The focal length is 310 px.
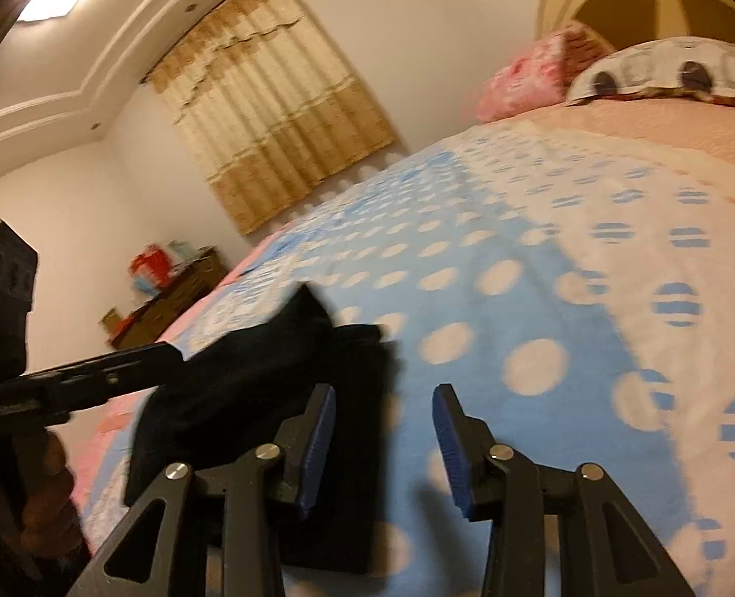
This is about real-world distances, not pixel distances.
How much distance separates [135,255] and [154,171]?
0.81 m

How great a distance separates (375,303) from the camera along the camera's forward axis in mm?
267

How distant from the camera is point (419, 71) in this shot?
1772 mm

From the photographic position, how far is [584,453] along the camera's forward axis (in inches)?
3.43

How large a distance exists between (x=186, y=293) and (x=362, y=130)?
179.5 cm

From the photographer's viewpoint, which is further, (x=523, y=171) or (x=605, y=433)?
(x=523, y=171)

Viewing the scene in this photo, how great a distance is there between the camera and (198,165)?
2.25 meters

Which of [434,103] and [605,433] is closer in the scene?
[605,433]

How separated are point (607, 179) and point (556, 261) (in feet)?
0.47

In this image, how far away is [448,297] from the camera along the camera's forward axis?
0.696ft

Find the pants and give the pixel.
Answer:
(256, 368)

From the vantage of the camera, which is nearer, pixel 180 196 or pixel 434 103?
pixel 434 103

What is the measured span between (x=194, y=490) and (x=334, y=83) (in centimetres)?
240.3

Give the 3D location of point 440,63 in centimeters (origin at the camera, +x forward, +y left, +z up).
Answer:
(171.2, -48.9, 167.9)

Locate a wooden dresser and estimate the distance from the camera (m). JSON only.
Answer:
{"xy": [174, 291], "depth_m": 2.047}

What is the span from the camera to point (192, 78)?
1822 mm

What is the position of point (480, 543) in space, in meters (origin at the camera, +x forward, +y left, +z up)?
(0.085, -0.042, -0.092)

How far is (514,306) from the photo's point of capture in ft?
0.55

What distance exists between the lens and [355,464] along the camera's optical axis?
0.14 meters
